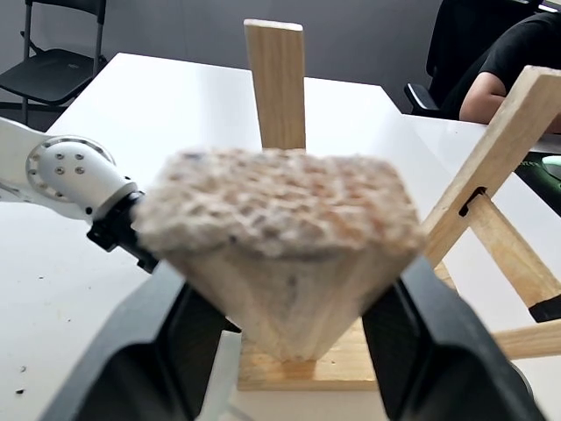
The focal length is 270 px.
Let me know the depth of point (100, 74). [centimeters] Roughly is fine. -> around 55 centimeters
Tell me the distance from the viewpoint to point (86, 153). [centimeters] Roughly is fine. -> around 21 centimeters
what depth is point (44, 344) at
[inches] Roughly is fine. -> around 8 inches
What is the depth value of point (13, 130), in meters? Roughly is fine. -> around 0.20 meters
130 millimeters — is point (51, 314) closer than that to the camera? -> no
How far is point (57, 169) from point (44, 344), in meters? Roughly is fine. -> around 0.14 meters
